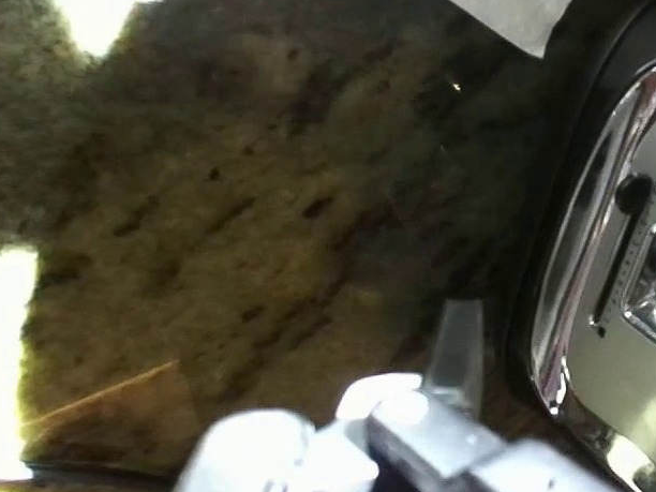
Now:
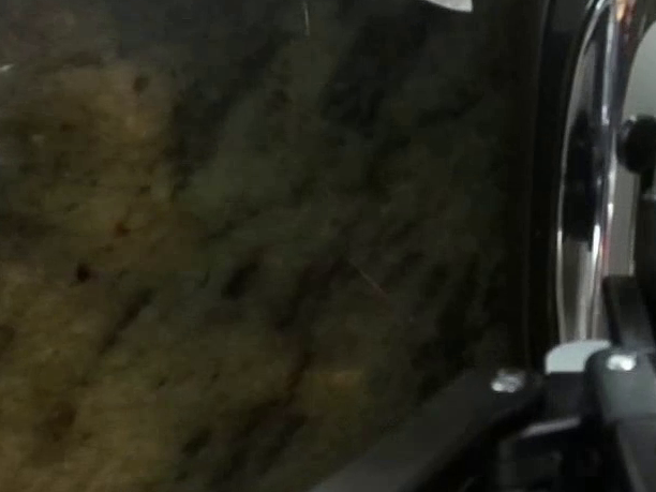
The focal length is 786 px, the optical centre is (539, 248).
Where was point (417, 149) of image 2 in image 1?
[472, 145]
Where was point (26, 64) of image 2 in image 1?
[223, 24]
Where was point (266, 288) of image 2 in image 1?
[333, 218]
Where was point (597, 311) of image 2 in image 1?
[569, 306]
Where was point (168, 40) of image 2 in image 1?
[320, 28]
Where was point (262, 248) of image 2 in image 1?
[339, 188]
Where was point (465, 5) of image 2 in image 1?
[539, 52]
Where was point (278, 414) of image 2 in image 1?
[313, 311]
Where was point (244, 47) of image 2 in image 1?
[370, 44]
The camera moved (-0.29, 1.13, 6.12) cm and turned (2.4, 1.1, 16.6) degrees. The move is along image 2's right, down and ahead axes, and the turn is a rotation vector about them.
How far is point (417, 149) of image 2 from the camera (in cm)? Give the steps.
Match in image 1: (472, 145)
Lens distortion: small
Without the rotation = (472, 145) rotated by (-2.4, -1.1, -16.6) degrees = (435, 203)
Parallax in y = 203 − 149 = 54 px
Pixels from centre = 203 − 248 = -45 px
Depth = (focal length × move down − pixels from centre × move ahead) ÷ parallax = (786 × 1.13 − (-45) × 6.12) ÷ 54 = (888.18 − (-275.4)) ÷ 54 = 1163.58 ÷ 54 = 21.5 cm
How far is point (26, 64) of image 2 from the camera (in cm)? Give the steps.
Match in image 1: (223, 24)
Lens distortion: small
Without the rotation = (223, 24) rotated by (-2.4, -1.1, -16.6) degrees = (162, 158)
Parallax in x = 162 − 26 = 136 px
Pixels from centre = 162 − 539 = -377 px
Depth = (focal length × move right − pixels from centre × move ahead) ÷ parallax = (786 × (-0.29) − (-377) × 6.12) ÷ 136 = (-227.94 − (-2307.24)) ÷ 136 = 2079.3 ÷ 136 = 15.3 cm
